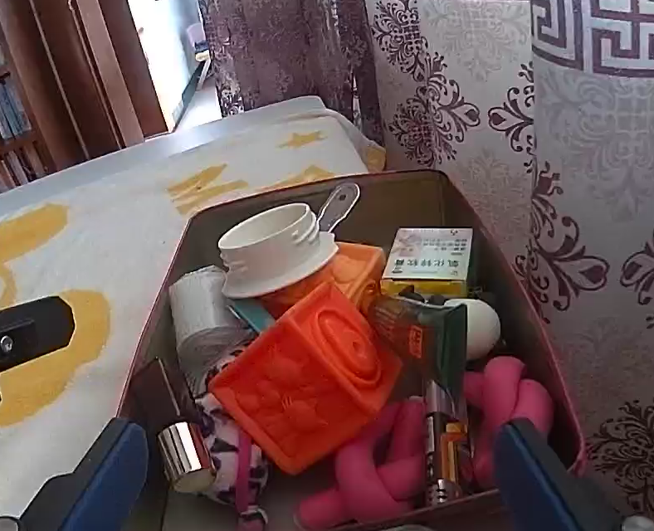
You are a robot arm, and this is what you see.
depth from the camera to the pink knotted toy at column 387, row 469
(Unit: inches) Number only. 7.4
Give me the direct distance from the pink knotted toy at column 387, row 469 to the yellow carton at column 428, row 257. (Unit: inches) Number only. 4.7
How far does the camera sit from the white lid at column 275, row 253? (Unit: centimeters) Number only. 23.6
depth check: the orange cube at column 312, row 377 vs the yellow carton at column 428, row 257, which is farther yellow carton
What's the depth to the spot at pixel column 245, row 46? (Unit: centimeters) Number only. 74.9
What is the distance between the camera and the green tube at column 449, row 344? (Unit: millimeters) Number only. 198
